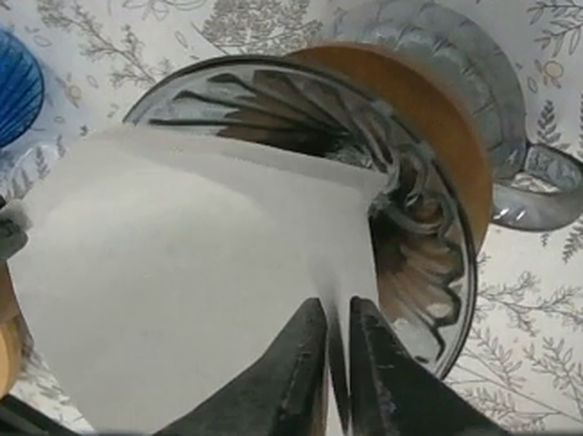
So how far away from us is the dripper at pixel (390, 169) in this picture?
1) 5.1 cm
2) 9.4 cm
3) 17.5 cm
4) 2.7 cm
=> 3) 17.5 cm
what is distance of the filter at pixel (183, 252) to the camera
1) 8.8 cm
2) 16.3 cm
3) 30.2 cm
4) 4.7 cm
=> 2) 16.3 cm
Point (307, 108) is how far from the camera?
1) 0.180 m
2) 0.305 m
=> 1) 0.180 m
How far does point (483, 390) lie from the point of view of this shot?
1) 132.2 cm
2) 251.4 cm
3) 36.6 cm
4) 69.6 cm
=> 3) 36.6 cm
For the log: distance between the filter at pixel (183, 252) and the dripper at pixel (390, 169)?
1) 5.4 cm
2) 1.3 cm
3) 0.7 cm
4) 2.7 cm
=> 1) 5.4 cm
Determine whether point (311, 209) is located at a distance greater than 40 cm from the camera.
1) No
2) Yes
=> 1) No
